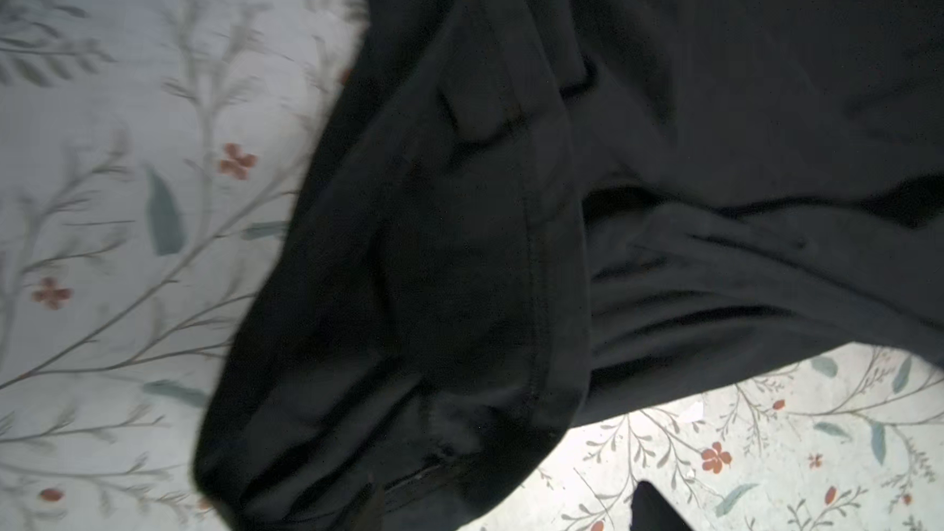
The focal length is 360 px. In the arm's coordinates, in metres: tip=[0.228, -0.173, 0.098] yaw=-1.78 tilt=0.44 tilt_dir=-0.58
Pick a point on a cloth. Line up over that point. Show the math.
Cloth: at (632, 183)
Where the gripper would land: (476, 410)
Offset right in the picture ≈ 0.073 m
Offset up in the picture ≈ 0.095 m
Picture right, in the arm's axes = (cos(yaw), sin(yaw)) = (cos(-1.78), sin(-1.78)) = (-0.208, -0.978)
Picture up, in the arm's axes = (-sin(yaw), cos(yaw)) = (0.978, -0.208)
Move = offset right × picture right + offset up × picture up = 0.073 × (-0.208, -0.978) + 0.095 × (0.978, -0.208) = (0.078, -0.091) m
New position = tip + move = (0.228, -0.173) + (0.078, -0.091) = (0.306, -0.264) m
Length of the move = √(0.078² + (-0.091)²) = 0.120 m
Already lined up (within 0.02 m)? 0.120 ≥ 0.02, so no
